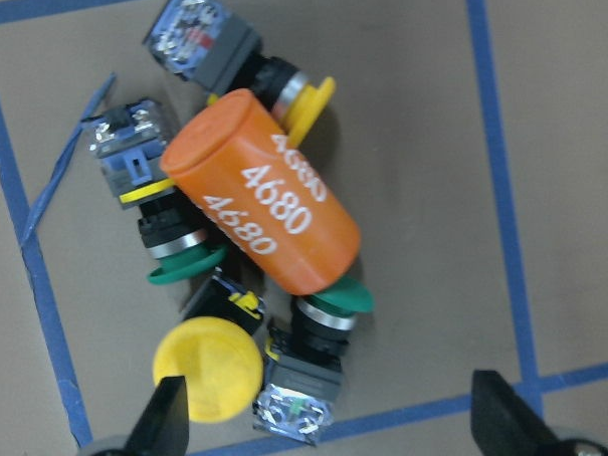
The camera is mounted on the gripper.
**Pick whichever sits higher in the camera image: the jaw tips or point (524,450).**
The jaw tips.

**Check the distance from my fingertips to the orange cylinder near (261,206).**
~2.6in.

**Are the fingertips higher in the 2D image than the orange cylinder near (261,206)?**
No.

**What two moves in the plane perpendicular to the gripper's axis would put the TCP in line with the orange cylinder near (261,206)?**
Left: 0.9in and up: 2.3in.

